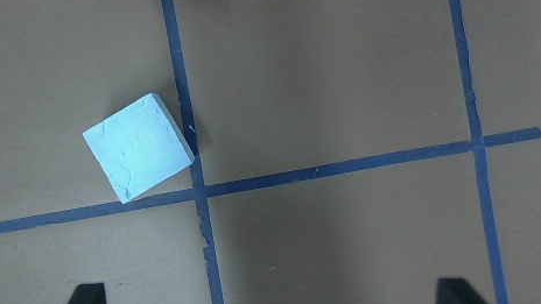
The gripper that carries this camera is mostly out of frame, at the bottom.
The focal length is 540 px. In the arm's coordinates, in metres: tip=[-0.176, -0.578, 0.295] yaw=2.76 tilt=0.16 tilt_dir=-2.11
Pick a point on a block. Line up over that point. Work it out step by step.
Block: pixel (138, 146)
Going straight down, the gripper lands at: (235, 182)
Error right in the image: about -0.073 m
Error up in the image: about 0.035 m
Image right, in the arm's axes = (cos(yaw), sin(yaw)) = (cos(2.76), sin(2.76)) = (-0.928, 0.372)
Image up, in the arm's axes = (-sin(yaw), cos(yaw)) = (-0.372, -0.928)
Move = error right * image right + error up * image up = -0.073 * (-0.928, 0.372) + 0.035 * (-0.372, -0.928) = (0.055, -0.060) m
New position = tip + move = (-0.176, -0.578) + (0.055, -0.060) = (-0.121, -0.638) m
Distance to move = sqrt(0.055^2 + (-0.060)^2) = 0.081 m
Lined up before the move (within 0.02 m)? 0.081 >= 0.02, so no
